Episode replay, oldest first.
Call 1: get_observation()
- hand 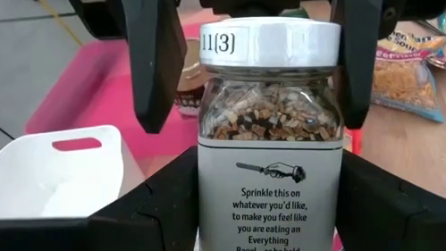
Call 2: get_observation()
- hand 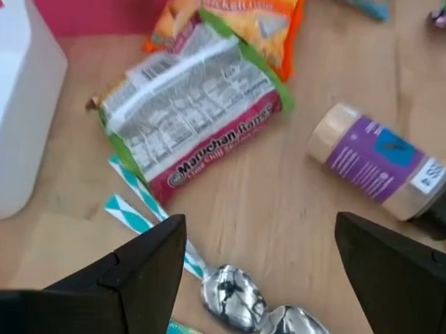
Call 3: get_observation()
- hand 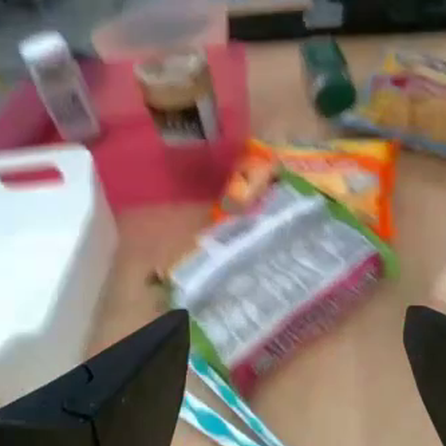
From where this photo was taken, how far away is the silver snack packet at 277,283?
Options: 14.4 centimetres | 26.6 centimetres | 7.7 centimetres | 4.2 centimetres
26.6 centimetres
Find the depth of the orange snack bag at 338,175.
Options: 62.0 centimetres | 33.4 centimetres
33.4 centimetres
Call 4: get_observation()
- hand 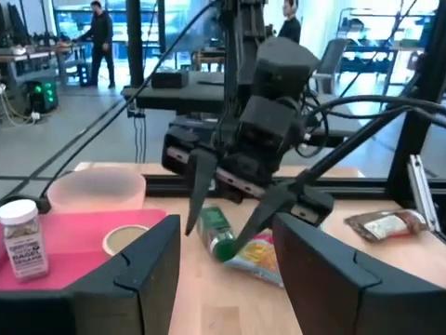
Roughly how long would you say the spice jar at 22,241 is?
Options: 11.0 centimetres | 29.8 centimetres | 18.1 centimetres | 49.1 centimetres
11.0 centimetres
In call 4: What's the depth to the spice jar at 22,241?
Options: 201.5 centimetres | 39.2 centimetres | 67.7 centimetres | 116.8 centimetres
39.2 centimetres
